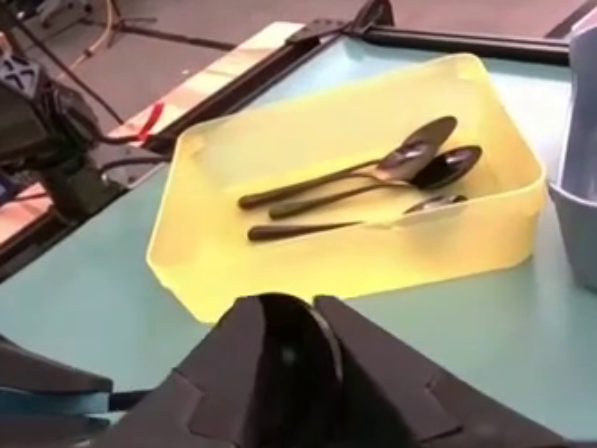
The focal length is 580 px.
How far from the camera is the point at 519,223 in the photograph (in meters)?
0.356

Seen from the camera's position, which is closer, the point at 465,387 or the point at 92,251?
the point at 465,387

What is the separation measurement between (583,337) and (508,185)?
12.1 cm

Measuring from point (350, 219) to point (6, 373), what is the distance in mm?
344

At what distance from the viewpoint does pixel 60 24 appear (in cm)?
395.9

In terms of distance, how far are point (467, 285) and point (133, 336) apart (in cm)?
24.2

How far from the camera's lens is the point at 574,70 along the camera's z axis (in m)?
0.422

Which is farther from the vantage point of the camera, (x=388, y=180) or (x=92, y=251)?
(x=92, y=251)

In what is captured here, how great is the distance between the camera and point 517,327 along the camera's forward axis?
35.0 centimetres

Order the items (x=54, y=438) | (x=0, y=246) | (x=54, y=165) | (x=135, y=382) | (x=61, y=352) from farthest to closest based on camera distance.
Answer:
1. (x=0, y=246)
2. (x=54, y=165)
3. (x=61, y=352)
4. (x=135, y=382)
5. (x=54, y=438)

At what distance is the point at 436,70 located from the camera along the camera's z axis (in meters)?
0.485

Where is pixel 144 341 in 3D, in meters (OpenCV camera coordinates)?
(-0.115, 0.087, 0.425)

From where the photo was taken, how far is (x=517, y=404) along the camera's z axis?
0.314m

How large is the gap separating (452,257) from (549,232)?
0.075 meters

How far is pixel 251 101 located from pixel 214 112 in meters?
0.046

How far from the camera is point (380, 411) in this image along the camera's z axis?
0.075 metres

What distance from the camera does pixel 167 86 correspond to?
287.4 centimetres

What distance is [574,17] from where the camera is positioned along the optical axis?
2.261m

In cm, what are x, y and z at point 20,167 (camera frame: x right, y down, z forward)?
(-24.9, -5.1, 50.0)

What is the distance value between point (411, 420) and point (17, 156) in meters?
0.493

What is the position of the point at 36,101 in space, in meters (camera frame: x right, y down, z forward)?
(-0.212, -0.099, 0.454)

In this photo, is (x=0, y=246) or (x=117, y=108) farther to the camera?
(x=117, y=108)

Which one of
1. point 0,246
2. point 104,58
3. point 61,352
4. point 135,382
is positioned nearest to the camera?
point 135,382
